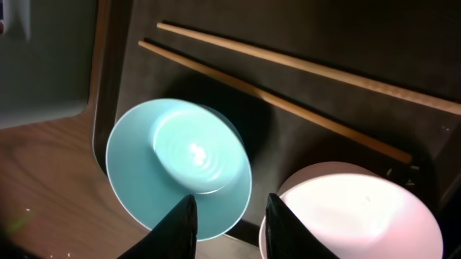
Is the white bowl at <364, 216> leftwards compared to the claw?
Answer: No.
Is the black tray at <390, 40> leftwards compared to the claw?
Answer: No.
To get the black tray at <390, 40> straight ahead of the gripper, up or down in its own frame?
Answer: Up.
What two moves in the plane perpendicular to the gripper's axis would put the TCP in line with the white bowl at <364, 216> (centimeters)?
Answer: Right 11.6cm, down 7.9cm.
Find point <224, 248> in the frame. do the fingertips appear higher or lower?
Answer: Higher.
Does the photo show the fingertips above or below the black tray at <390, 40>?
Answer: Below.
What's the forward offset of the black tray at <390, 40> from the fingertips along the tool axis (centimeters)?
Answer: Approximately 10.7cm.
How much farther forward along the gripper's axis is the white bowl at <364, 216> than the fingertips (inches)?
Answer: Approximately 3.1in.
